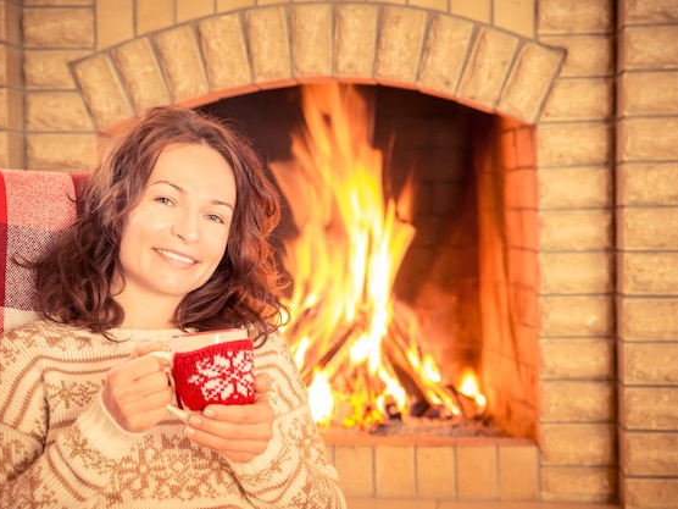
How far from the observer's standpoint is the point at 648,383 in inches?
92.0

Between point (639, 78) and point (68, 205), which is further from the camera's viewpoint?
point (639, 78)

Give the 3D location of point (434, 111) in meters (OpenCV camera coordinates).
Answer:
(0.33, -0.49, 2.98)

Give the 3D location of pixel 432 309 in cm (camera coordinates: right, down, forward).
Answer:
(32, 19, 301)

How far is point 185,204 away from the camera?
50.6 inches

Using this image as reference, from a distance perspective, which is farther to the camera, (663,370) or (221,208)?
(663,370)

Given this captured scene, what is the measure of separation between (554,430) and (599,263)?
18.9 inches

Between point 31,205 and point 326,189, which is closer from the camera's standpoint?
point 31,205

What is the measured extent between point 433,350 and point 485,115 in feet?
2.65

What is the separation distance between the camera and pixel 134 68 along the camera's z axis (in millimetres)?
2422

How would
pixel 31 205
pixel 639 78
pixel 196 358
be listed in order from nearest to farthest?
pixel 196 358
pixel 31 205
pixel 639 78

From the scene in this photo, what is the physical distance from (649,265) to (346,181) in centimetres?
99

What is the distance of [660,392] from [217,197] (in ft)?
5.00

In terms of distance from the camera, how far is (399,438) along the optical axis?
2.55 m

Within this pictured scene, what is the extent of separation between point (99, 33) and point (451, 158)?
1.23 m

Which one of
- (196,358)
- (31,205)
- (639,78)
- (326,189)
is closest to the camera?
(196,358)

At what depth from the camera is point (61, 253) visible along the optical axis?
1.29 m

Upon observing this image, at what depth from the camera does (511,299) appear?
272 cm

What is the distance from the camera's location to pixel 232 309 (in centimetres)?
143

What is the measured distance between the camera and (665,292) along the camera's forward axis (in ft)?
7.65

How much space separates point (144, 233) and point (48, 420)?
0.96 ft

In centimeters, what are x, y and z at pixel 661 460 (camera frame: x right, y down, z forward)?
(86, 55, 234)

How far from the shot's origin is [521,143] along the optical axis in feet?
8.33
